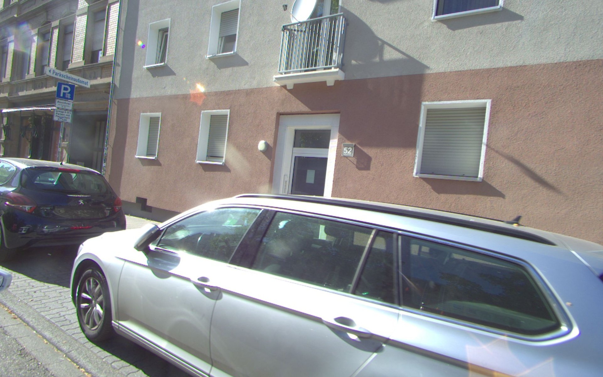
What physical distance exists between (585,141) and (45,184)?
26.1ft

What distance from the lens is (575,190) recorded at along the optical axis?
14.9 ft

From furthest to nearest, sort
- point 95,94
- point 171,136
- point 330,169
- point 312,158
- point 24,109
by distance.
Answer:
1. point 24,109
2. point 95,94
3. point 171,136
4. point 312,158
5. point 330,169

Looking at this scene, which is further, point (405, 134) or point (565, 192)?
point (405, 134)

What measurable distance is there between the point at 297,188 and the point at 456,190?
11.5 feet

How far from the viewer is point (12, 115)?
1613cm

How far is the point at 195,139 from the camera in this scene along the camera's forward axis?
870 centimetres

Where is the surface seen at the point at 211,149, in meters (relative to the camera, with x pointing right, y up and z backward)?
(-2.61, 1.31, -8.82)

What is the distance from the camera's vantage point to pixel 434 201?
5506mm

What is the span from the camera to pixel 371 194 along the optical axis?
239 inches

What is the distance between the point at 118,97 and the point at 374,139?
30.6ft

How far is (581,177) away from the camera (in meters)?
4.52

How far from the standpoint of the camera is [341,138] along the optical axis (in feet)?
21.1

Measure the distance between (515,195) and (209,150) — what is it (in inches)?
289

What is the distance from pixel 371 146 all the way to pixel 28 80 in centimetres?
1767

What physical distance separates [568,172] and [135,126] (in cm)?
1115

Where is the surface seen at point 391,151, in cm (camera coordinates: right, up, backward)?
(169, 84, -593)

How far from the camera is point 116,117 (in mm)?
10739

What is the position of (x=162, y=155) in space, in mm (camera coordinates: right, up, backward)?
(-4260, 1224, -9418)

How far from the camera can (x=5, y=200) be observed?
4.36 meters

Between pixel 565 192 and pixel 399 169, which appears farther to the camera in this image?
pixel 399 169

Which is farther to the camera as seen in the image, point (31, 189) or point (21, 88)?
point (21, 88)

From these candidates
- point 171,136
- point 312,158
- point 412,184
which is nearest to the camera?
point 412,184
